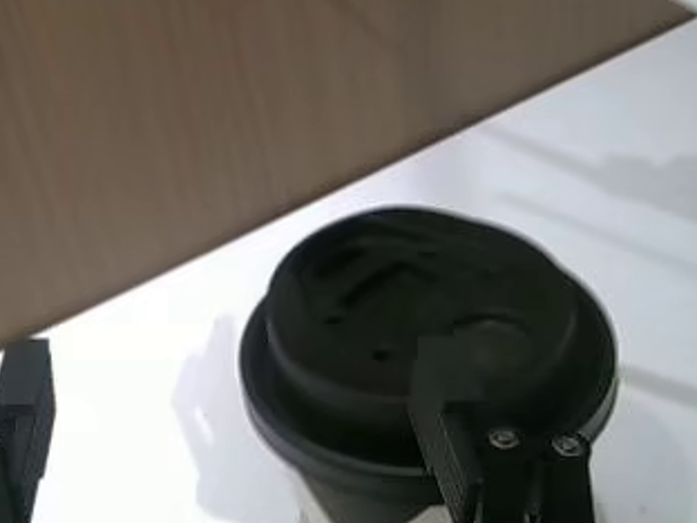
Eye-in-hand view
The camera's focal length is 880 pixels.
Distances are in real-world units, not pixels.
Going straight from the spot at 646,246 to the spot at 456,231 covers 18.7 centimeters.
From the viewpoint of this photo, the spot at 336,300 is 21.2 centimeters away.
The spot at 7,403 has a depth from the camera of 15.7 centimeters.
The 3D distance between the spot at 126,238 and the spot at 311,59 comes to 12.3 centimeters.
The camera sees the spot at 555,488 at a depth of 15.6 centimeters.
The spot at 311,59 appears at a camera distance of 42.0 centimeters.
